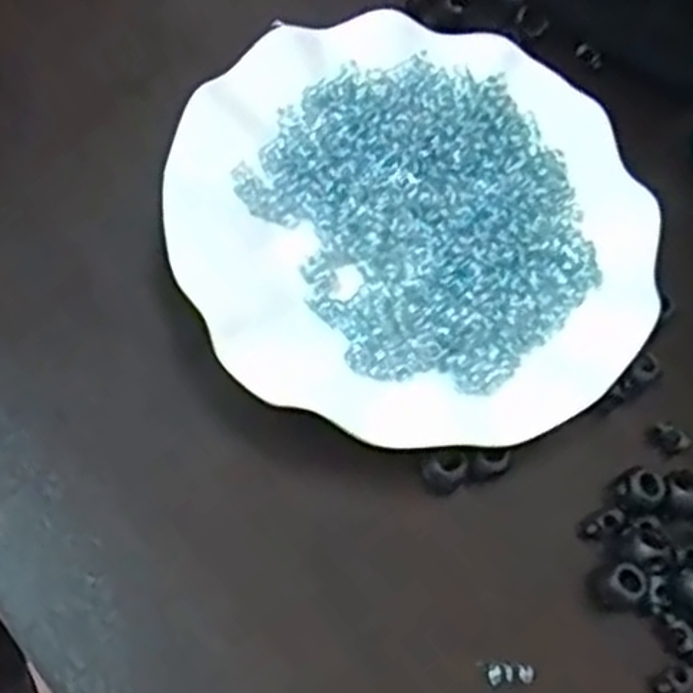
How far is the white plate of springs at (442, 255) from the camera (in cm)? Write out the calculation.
Opposite edges: (162, 227), (661, 227)
Actual size ≈ 19.1 cm
Size in the image = 661 − 162 = 499 px
Focal length ≈ 940 px
Depth = focal length × actual size ÷ size in the image = 940 × 19.1 ÷ 499 = 36.0 cm
